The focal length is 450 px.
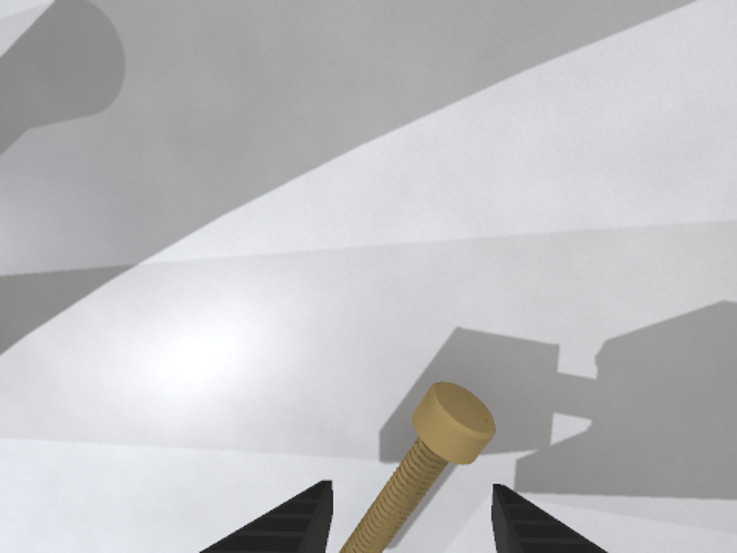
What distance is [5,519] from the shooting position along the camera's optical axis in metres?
0.21

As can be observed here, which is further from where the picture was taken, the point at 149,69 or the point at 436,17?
the point at 149,69

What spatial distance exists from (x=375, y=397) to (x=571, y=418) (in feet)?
0.21

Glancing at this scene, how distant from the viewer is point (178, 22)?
14.0cm

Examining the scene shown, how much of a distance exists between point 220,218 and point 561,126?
108 millimetres

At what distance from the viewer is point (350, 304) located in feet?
0.48

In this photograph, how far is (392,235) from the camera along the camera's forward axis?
0.14 m

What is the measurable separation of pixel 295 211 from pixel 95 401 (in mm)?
114

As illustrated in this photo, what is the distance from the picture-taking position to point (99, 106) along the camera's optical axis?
0.506 feet

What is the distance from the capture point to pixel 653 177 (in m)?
0.11

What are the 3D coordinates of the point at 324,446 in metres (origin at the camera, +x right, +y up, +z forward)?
(-0.015, -0.060, 0.160)

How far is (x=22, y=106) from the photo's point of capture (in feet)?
0.53

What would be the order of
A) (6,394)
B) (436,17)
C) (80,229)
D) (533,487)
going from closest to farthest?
(436,17) → (533,487) → (80,229) → (6,394)

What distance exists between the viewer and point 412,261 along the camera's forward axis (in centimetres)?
13.6

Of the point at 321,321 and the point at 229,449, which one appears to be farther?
the point at 229,449

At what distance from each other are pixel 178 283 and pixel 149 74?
0.219 feet

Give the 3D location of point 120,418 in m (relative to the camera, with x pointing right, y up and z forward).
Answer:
(-0.094, -0.055, 0.183)
